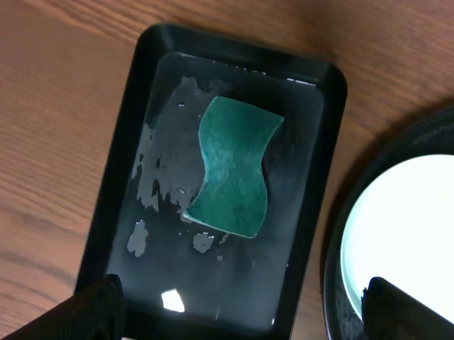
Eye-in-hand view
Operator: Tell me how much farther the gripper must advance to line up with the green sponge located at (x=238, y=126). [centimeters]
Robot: 20.6 cm.
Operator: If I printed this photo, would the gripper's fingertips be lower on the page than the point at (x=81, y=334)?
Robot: No.
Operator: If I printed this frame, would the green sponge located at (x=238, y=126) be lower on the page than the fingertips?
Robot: No.
